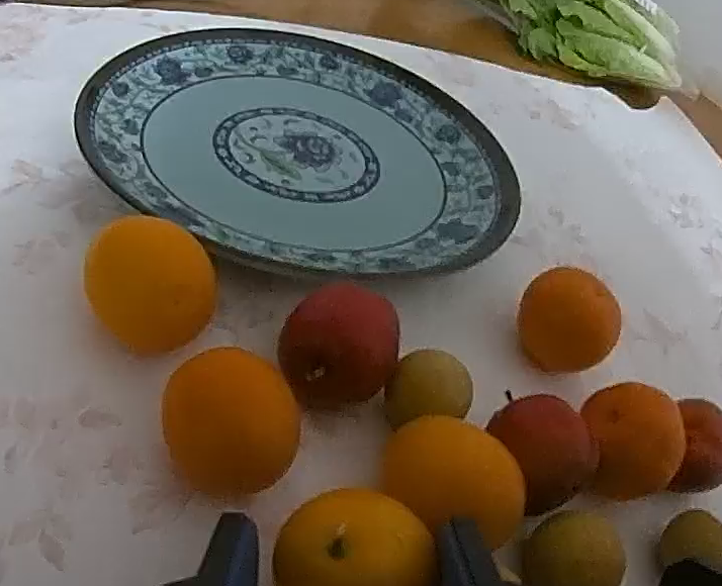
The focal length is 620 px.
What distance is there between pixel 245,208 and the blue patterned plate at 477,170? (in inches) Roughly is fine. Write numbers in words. four inches
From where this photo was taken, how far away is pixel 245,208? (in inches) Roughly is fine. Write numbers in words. eight inches
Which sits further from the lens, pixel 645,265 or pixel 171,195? pixel 645,265
